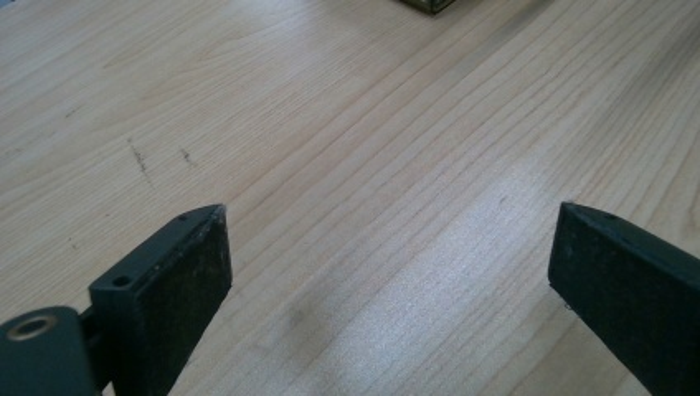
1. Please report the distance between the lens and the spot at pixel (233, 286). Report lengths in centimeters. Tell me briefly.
Looks like 14 centimeters.
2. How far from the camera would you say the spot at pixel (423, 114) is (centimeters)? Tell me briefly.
Depth: 16 centimeters.
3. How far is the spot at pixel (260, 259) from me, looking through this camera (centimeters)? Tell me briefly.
I'd estimate 14 centimeters.
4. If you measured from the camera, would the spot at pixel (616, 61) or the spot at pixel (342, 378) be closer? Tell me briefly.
The spot at pixel (342, 378), it seems.
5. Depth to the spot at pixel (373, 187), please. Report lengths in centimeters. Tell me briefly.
Maybe 15 centimeters.
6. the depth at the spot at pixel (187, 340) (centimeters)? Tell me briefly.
Maybe 8 centimeters.
